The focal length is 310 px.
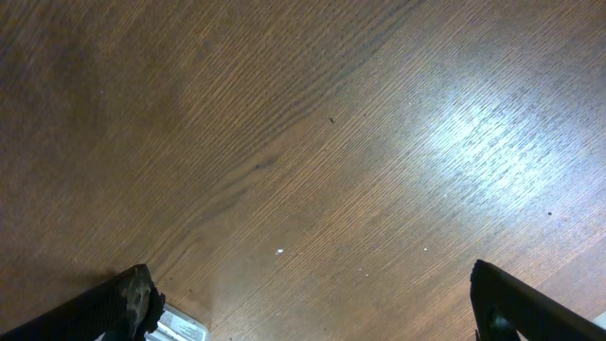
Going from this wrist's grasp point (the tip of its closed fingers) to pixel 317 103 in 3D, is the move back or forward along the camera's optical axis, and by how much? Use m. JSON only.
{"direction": "forward", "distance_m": 0.137}

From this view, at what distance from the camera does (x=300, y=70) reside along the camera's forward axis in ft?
0.730

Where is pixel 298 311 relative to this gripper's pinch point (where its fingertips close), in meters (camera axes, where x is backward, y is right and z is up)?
(-0.204, -0.001, -0.104)

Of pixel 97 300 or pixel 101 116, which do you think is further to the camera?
pixel 101 116

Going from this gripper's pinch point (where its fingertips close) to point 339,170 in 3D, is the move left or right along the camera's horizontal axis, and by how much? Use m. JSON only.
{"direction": "right", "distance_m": 0.032}

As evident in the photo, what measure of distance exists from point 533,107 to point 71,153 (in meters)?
0.363

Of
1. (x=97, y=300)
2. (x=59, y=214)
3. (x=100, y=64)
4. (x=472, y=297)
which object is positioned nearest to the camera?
(x=97, y=300)

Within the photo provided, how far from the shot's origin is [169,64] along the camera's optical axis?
0.705ft

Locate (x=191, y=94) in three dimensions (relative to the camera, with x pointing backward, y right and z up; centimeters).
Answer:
(-22.3, -7.9, 5.5)

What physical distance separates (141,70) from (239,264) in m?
0.176

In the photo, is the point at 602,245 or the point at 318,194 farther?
the point at 602,245

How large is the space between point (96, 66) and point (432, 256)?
31.6 centimetres

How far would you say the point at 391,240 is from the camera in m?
0.278

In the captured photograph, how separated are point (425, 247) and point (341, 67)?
0.180 meters

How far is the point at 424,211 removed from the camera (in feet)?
0.885

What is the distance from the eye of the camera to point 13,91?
0.214m

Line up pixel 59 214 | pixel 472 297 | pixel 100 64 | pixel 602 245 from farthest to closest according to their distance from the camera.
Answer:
pixel 602 245 → pixel 59 214 → pixel 100 64 → pixel 472 297

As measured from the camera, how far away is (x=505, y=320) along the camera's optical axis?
79 mm

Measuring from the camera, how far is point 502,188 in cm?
26.7

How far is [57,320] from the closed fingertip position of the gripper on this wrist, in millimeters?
59

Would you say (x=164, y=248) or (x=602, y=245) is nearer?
(x=164, y=248)

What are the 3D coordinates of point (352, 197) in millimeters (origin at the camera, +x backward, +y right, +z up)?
(-260, 44, -24)

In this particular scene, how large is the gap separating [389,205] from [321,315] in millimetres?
133

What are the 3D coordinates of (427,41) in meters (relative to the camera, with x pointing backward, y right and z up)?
(-0.221, 0.092, 0.093)

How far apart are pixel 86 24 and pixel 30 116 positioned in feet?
0.265

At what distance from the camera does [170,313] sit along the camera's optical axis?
0.930 ft

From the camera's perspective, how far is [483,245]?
28.7cm
